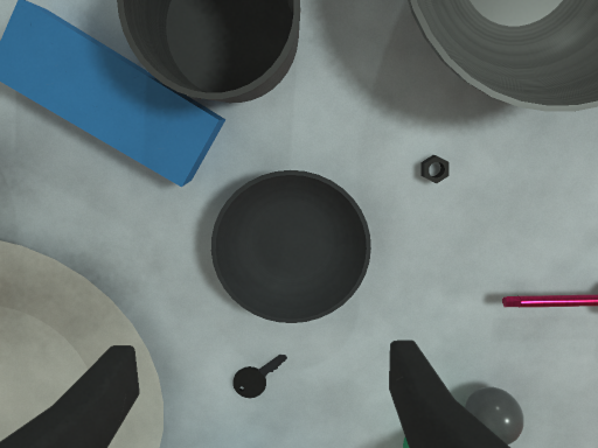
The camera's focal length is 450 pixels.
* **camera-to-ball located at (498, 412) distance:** 309 mm
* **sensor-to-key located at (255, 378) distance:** 335 mm
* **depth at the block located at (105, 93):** 261 mm
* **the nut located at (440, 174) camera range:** 298 mm
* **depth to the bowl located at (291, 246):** 310 mm
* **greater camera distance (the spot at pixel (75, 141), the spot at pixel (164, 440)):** the spot at pixel (164, 440)
